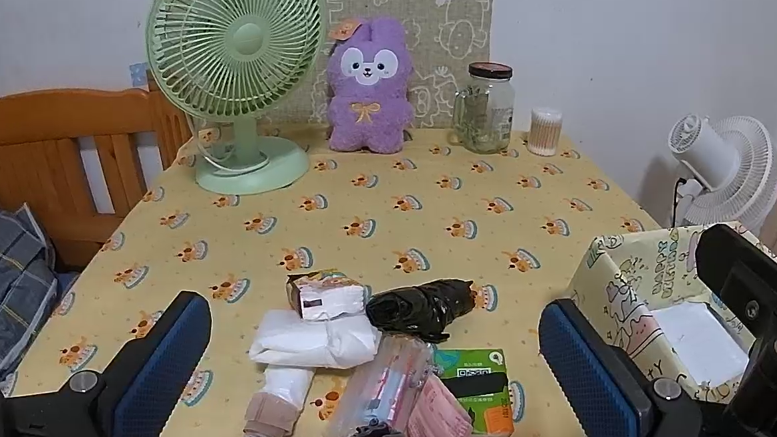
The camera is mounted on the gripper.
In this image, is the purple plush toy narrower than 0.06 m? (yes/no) No.
